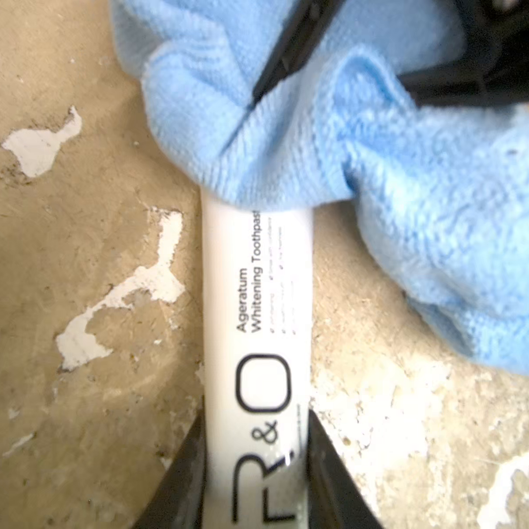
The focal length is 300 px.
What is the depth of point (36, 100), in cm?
12.0
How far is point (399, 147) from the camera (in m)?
0.077
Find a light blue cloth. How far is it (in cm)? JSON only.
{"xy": [505, 228], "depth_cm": 7.2}
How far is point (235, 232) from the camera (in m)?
0.088
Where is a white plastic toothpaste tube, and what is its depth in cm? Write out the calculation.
Position in the image: (258, 247)
Edge pixels: (204, 360), (309, 360)
Size in the image = 309 - 204 = 105 px
Physical size ~ 3.0 cm
Distance from the camera = focal length * physical size / size in the image = 300 * 3.0 / 105 = 8.6 cm
